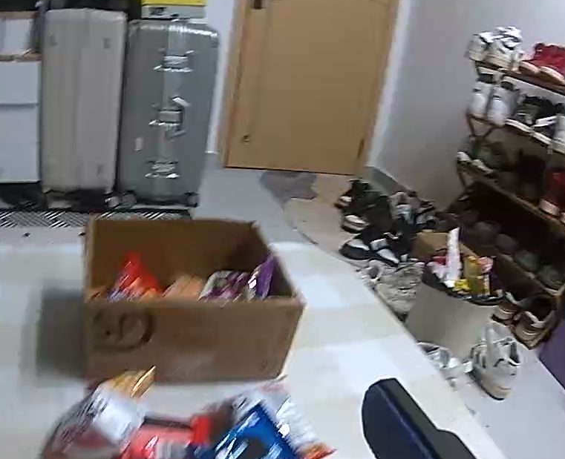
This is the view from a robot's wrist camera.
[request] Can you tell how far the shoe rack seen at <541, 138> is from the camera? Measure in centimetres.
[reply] Its depth is about 164.1 cm.
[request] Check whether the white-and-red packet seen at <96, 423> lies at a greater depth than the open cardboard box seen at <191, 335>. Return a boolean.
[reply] false
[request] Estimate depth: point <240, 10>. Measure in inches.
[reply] I'd say 93.1 in.
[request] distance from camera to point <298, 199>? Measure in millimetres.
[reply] The depth is 2628 mm.
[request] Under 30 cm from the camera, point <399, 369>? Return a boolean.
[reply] false
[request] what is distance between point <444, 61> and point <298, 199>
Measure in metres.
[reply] The distance is about 1.318 m.
